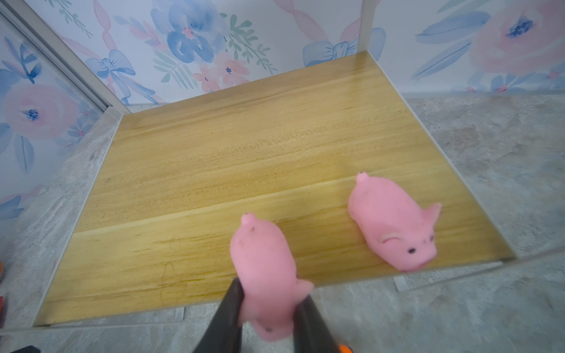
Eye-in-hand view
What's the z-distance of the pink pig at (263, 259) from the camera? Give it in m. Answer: 0.082m
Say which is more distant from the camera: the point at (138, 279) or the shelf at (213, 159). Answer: The shelf at (213, 159)
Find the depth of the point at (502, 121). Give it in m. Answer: 0.314m
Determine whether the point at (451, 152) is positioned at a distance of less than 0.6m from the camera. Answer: Yes
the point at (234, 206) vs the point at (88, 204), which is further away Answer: The point at (88, 204)
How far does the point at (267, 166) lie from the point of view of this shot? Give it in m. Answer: 0.158m
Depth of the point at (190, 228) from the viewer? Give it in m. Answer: 0.144m
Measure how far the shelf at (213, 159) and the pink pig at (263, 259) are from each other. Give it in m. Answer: 0.112m
